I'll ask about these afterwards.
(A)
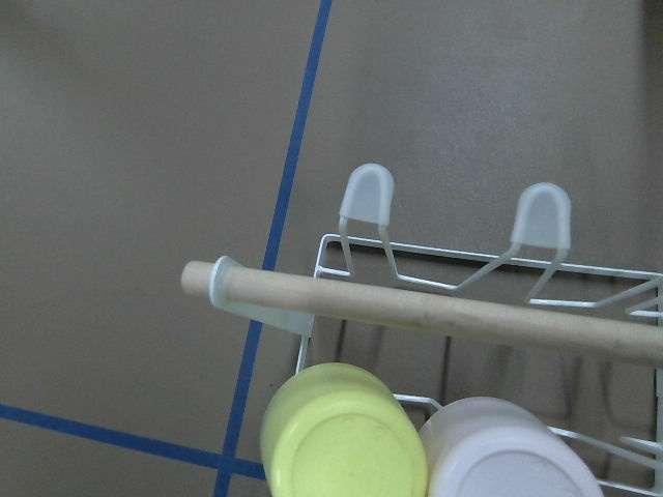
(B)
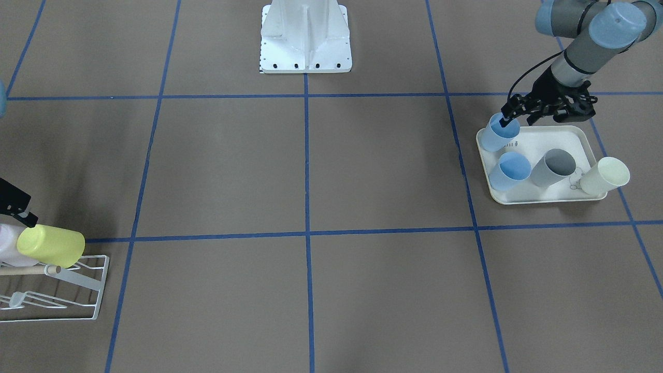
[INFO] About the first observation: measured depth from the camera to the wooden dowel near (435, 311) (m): 0.162
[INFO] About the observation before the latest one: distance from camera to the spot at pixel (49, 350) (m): 0.377
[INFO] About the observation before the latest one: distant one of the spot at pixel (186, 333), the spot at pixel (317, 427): spot at pixel (186, 333)
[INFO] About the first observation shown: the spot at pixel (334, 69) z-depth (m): 0.398
